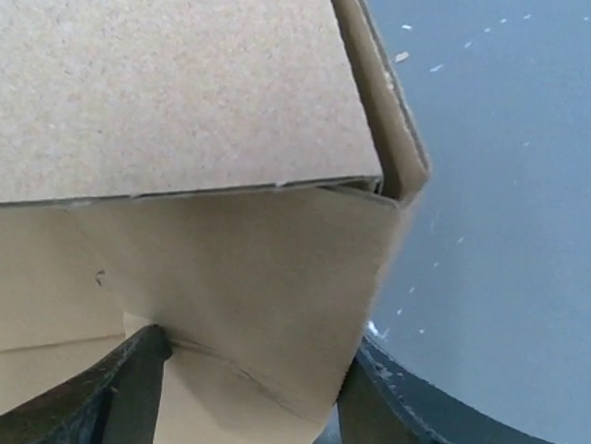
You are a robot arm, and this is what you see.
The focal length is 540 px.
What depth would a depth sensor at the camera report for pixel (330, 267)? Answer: Relative to the camera, pixel (330, 267) sits at a depth of 102 millimetres.
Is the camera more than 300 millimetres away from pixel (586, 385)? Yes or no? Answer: no
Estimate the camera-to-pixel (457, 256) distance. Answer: The estimated depth of pixel (457, 256) from the camera is 258 millimetres.
